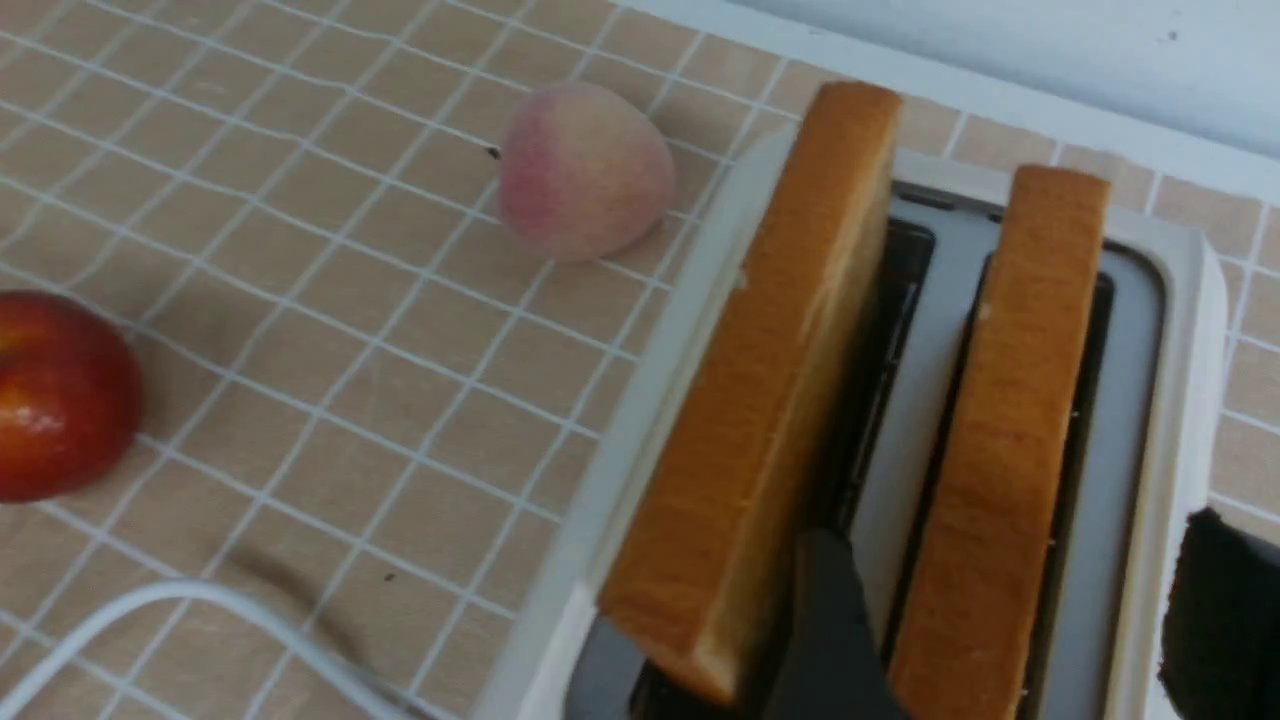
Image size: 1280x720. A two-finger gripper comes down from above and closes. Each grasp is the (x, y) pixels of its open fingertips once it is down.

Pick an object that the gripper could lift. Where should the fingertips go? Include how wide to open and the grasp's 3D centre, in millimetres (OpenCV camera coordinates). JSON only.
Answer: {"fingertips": [[477, 195], [686, 161]], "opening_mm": 90, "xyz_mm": [-32, -85, 387]}

